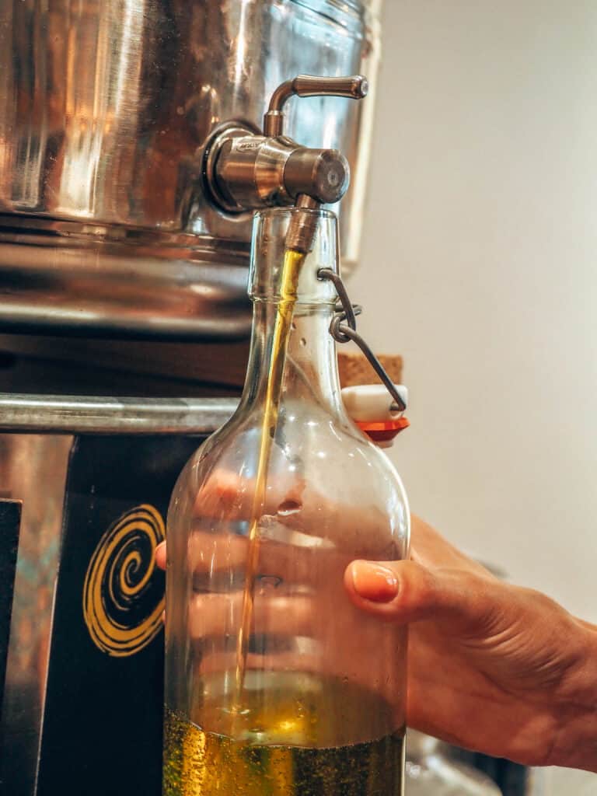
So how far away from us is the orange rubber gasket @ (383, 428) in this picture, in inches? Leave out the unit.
21.7
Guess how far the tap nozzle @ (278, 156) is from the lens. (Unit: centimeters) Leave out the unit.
52.4
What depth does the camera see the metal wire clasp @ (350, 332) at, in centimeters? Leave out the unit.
47.7
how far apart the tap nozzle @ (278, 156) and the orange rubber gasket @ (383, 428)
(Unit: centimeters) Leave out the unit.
11.2
